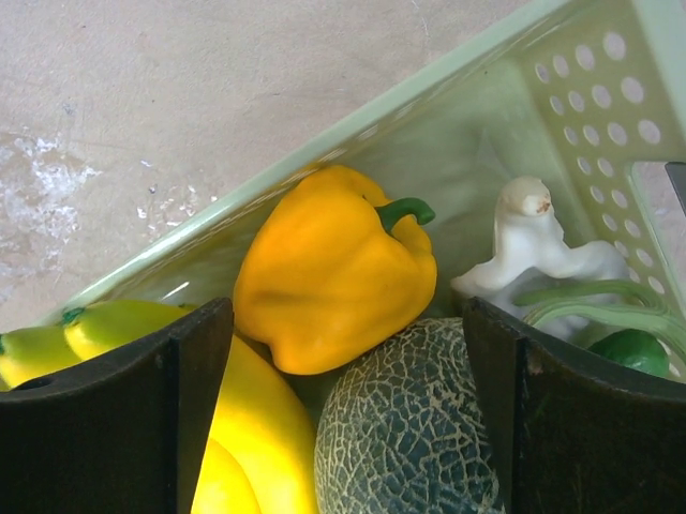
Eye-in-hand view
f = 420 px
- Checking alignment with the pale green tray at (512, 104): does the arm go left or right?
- Right
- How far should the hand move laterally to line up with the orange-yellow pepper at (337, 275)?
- 0.3 cm to the left
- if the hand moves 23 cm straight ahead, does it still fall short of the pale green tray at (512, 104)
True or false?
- False
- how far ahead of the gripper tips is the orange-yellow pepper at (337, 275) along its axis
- 0.9 cm
